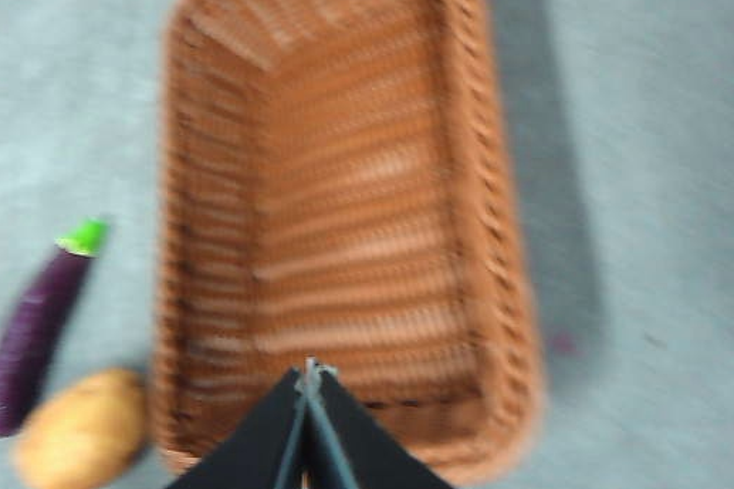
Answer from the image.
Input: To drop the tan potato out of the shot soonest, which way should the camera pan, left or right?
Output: Right.
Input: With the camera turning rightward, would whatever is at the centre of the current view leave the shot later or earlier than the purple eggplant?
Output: Later.
